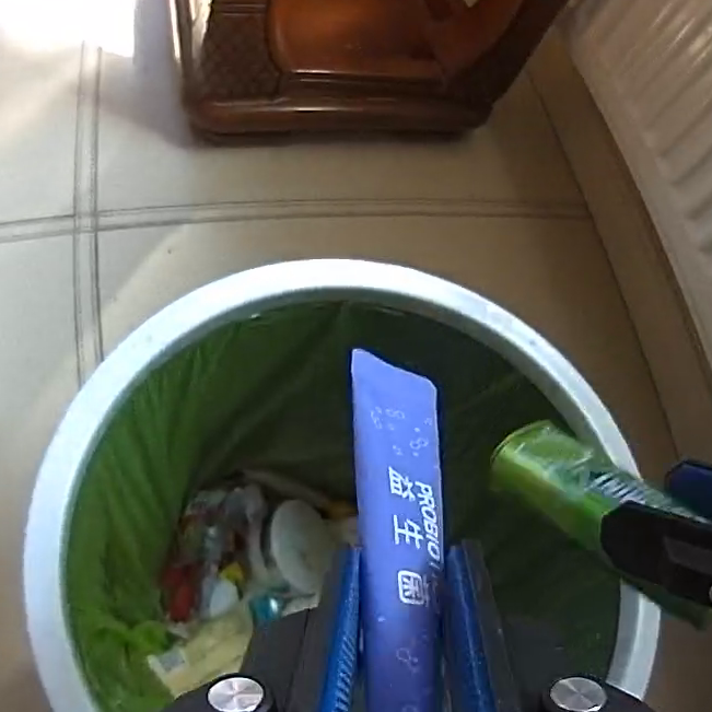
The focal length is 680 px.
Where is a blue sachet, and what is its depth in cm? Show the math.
Pixel: (400, 539)
Endpoints: (360, 570), (443, 566)
Size in pixels = √((443 - 360)² + (570 - 566)²) = 83 px
True size ≈ 1.5 cm
Distance = focal length × true size / size in pixels = 680 × 1.5 / 83 = 12.3 cm
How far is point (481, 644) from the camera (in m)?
0.09
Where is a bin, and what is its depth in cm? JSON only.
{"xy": [63, 464], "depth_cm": 20.8}
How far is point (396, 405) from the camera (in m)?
0.13
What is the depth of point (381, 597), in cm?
11.0
